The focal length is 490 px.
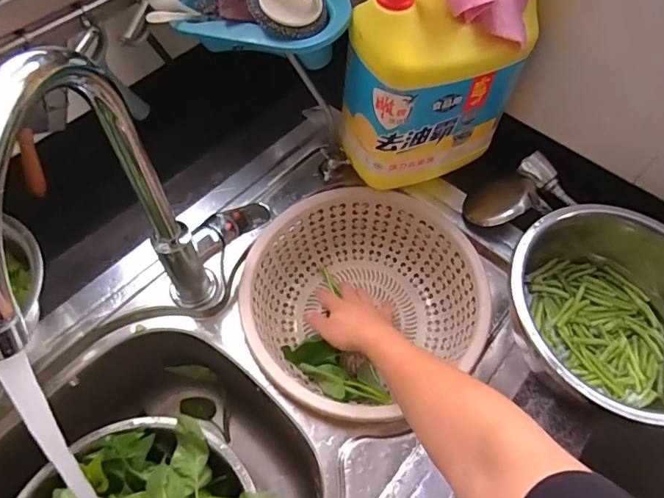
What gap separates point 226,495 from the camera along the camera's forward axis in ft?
2.04

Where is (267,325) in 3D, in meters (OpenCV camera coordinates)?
(-0.084, 0.098, 0.651)

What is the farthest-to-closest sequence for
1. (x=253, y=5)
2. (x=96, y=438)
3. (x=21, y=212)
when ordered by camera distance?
(x=21, y=212) → (x=96, y=438) → (x=253, y=5)

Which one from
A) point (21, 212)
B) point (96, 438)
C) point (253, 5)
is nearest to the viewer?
point (253, 5)

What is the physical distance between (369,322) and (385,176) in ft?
0.66

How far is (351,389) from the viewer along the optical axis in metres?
0.61

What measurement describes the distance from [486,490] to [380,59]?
0.39 metres

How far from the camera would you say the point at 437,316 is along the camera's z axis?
2.255 feet

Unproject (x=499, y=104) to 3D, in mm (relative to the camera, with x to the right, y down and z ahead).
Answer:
(208, -180, 595)

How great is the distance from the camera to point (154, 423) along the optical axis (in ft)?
1.98

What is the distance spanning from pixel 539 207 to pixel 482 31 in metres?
0.25

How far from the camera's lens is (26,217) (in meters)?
0.65

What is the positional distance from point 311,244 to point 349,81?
9.56 inches

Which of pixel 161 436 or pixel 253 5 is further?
pixel 161 436

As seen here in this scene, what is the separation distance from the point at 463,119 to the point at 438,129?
1.34 inches

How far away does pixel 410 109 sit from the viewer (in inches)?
20.91

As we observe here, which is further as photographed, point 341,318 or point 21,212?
point 21,212

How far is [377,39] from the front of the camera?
48.9 cm

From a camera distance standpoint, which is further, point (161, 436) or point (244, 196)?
point (244, 196)

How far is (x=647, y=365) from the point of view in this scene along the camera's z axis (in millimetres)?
545

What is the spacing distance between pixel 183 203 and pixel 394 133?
0.30m

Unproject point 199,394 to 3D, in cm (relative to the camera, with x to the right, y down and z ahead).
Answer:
(-18.8, 20.5, 71.7)

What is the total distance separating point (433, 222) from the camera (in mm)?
667
